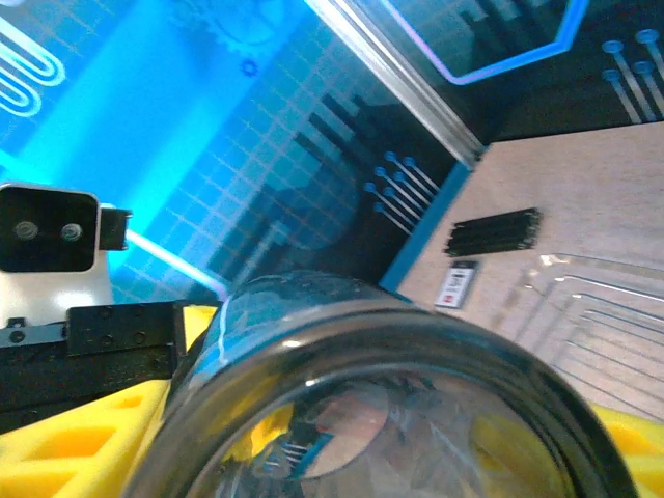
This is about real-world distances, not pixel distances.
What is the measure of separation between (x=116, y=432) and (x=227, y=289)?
0.64m

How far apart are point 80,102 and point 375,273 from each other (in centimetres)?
56.2

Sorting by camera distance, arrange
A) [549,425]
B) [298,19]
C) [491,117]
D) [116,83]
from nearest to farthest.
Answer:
1. [549,425]
2. [116,83]
3. [298,19]
4. [491,117]

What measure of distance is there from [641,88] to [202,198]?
625 millimetres

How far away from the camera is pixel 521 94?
631 millimetres

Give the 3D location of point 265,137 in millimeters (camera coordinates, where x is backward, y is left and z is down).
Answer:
(-683, 115, -195)

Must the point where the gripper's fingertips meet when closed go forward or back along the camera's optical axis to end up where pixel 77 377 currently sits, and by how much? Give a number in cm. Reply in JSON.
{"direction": "forward", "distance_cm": 9.9}

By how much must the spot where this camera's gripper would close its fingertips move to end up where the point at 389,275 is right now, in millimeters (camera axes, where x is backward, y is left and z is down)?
(-725, -111, 10)

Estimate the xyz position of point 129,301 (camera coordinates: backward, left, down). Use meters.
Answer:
(-0.636, 0.322, 0.076)

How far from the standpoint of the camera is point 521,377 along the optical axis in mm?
68

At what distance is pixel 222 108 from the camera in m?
0.65

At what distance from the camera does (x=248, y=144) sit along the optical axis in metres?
0.67

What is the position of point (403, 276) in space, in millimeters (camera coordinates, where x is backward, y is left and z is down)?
(-820, -140, 47)

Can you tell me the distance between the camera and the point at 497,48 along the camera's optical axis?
0.58 meters

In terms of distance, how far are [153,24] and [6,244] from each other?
54.1 centimetres

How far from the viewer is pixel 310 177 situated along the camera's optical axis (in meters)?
0.72

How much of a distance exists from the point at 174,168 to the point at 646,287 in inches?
25.02

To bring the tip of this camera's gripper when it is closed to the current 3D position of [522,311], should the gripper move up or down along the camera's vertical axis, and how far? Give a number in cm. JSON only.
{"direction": "down", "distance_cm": 4.0}

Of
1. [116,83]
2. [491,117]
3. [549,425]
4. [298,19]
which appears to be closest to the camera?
[549,425]

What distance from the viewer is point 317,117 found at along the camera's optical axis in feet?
2.34

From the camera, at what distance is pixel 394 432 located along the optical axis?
0.08 metres

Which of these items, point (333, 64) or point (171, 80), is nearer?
point (171, 80)

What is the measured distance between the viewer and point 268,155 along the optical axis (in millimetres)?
689

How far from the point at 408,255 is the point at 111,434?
77.6cm

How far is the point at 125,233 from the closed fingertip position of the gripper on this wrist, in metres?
0.18
